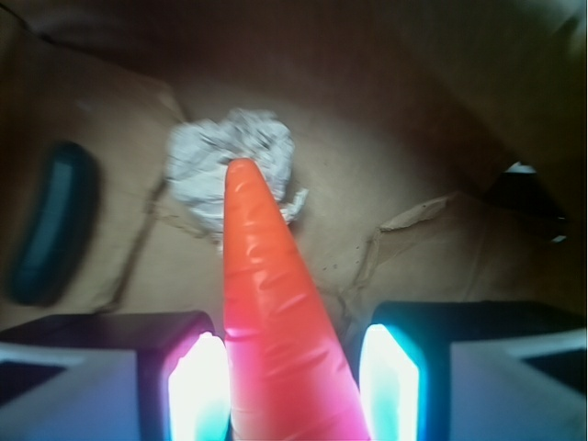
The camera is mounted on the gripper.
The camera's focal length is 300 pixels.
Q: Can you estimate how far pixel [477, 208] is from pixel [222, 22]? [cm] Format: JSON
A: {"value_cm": 13.4}
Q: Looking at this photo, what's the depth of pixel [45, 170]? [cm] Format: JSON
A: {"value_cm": 11.8}
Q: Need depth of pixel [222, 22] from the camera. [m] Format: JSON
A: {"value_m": 0.121}
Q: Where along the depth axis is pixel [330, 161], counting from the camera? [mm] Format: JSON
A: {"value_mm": 134}
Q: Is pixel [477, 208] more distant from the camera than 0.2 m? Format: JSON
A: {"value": false}
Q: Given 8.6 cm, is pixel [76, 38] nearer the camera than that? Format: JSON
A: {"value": false}
